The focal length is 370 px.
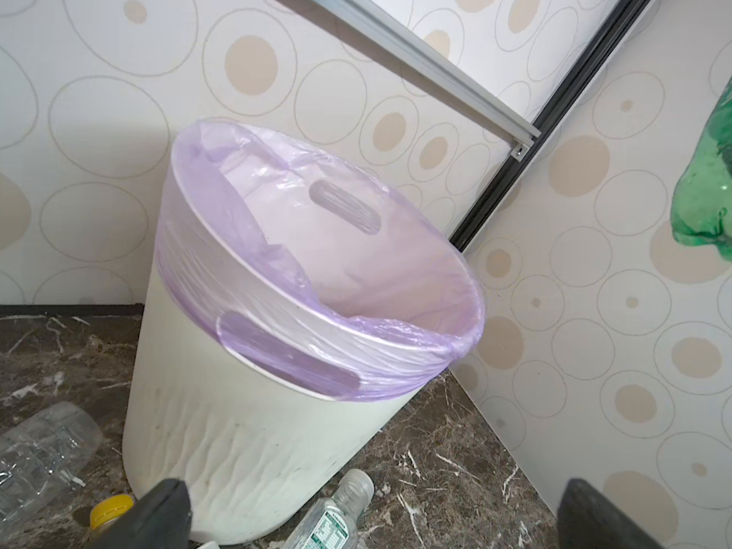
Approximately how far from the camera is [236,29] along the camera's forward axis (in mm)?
395

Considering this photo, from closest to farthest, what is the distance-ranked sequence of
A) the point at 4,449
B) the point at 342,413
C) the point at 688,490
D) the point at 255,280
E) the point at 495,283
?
the point at 255,280 → the point at 342,413 → the point at 4,449 → the point at 688,490 → the point at 495,283

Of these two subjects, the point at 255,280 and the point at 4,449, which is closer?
the point at 255,280

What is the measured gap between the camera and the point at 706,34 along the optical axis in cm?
57.2

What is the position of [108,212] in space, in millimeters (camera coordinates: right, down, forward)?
(-302, -67, 447)

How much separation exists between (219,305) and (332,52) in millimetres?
366

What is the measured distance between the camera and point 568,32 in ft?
2.05

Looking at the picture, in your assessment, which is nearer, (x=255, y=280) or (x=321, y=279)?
(x=255, y=280)

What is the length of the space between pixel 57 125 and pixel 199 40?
15.8 centimetres

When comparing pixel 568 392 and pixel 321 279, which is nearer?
pixel 321 279

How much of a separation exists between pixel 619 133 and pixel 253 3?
611mm

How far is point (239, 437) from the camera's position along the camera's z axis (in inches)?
9.95

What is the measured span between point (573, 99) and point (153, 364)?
2.540 ft

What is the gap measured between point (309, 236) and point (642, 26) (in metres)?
0.66

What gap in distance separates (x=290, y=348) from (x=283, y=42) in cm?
35.6

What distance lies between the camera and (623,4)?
2.077 feet

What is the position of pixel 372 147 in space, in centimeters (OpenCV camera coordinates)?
(1.0, -18.1, 58.0)

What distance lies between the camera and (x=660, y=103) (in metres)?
0.61

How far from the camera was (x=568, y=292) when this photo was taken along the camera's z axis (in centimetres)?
69.2

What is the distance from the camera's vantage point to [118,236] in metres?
0.47

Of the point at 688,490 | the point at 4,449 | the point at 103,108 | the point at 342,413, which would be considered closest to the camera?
the point at 342,413

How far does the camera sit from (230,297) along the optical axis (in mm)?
202

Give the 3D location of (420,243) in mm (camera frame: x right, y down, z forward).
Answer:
(58, -30, 397)
